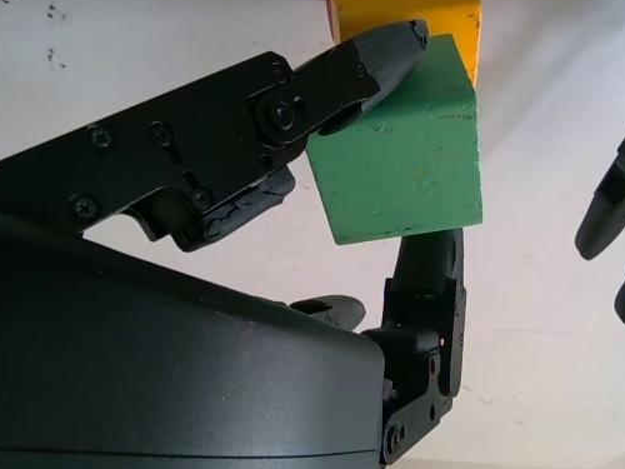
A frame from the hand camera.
**Question:** Distance of pixel x=424, y=4 relative to pixel x=575, y=188 (inches)? Say it as you would aloud.
**Answer:** nine inches

**Question:** How far apart, point to point, are pixel x=531, y=405 and pixel x=578, y=444 (inches)? Say it as you would aloud.
**Answer:** five inches

**Question:** Roughly how far is pixel x=466, y=100 from pixel x=294, y=200 in the actual scene (inches)? Say it as you would aloud.
**Answer:** eight inches

**Question:** Depth to pixel x=578, y=444, please. Answer in inches. Say it as you would aloud.
**Answer:** twenty-three inches

**Question:** between pixel x=424, y=4 and pixel x=539, y=156 which is further from camera
**Answer:** pixel x=539, y=156

